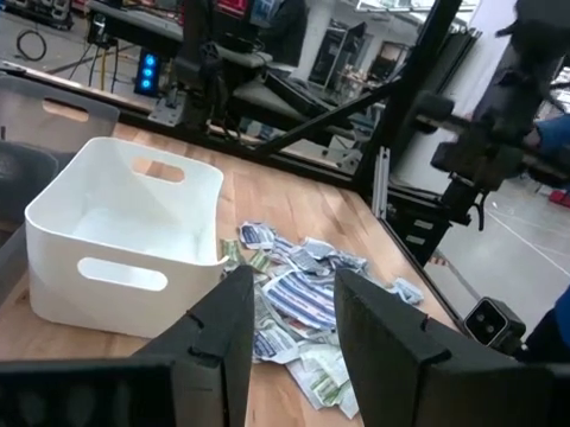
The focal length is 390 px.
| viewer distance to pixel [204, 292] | 25.9 cm |
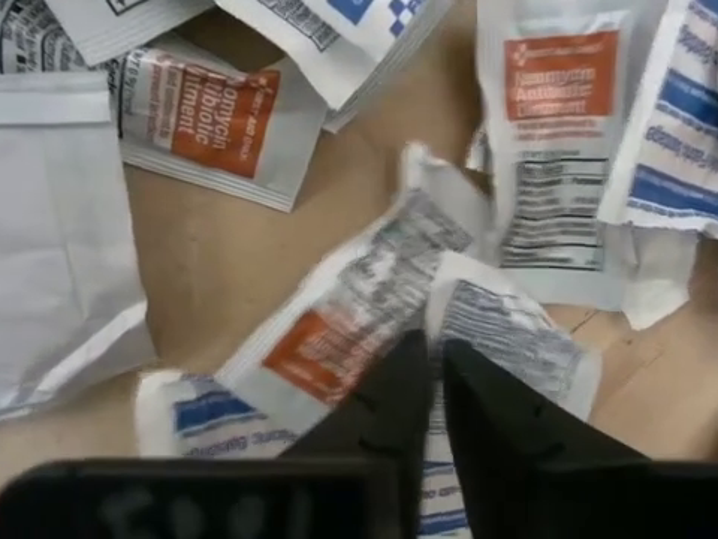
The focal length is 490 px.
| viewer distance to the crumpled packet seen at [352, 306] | 9.9 cm |
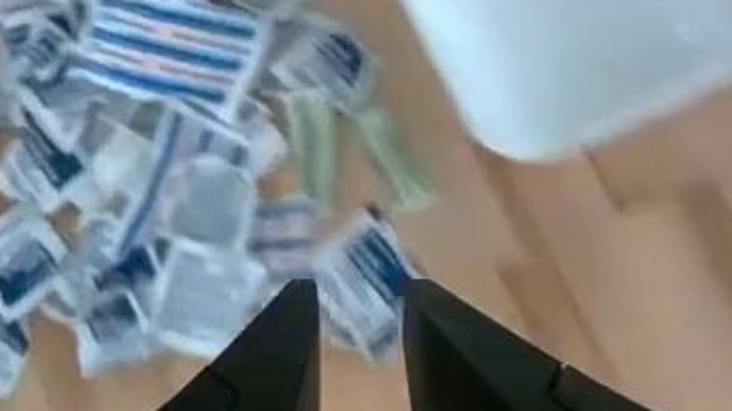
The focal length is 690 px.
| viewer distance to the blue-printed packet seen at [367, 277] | 32.9 cm |
